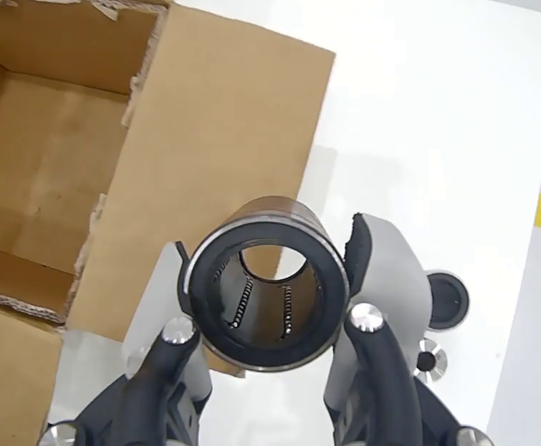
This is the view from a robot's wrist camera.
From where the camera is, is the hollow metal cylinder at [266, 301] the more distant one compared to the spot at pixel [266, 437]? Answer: No.
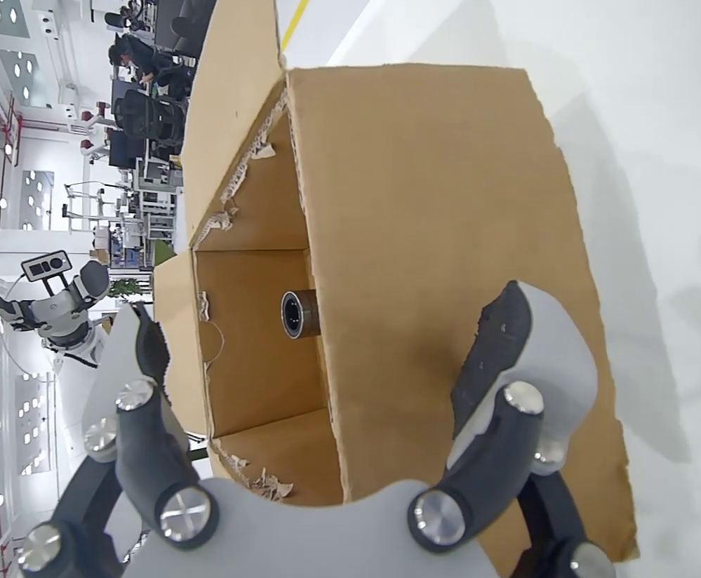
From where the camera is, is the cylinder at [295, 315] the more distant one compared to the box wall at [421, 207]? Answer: Yes.
